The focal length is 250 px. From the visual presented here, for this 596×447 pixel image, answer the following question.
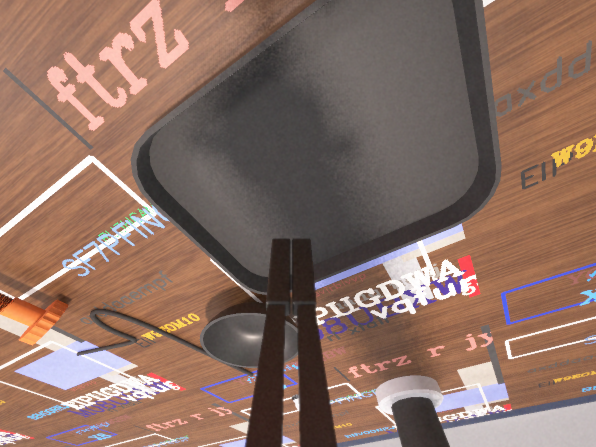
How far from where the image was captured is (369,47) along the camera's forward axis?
0.421 feet

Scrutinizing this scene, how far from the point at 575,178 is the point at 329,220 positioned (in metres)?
0.17

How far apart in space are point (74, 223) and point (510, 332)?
0.45 m

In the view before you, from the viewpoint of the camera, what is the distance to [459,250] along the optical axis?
0.717 ft

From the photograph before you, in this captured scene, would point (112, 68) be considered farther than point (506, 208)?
No

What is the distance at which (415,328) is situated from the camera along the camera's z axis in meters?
0.29

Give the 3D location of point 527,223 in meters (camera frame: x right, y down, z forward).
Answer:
(0.180, 0.000, 0.204)

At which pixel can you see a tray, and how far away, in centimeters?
[335,133], 15.3 centimeters

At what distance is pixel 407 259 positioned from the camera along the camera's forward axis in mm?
223

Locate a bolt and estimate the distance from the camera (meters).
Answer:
(20,311), 0.212 meters

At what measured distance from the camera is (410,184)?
176mm

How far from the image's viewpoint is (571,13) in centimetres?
12.7

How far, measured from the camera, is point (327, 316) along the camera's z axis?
10.60 inches

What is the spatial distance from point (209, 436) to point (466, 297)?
1.762 ft

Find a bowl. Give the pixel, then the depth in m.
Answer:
[243, 335], 0.274 m

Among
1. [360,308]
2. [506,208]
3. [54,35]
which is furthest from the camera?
[360,308]

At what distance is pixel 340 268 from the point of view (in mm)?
200

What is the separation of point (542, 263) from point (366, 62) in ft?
0.78

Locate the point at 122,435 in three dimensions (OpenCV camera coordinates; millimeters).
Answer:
(-335, 404, 478)
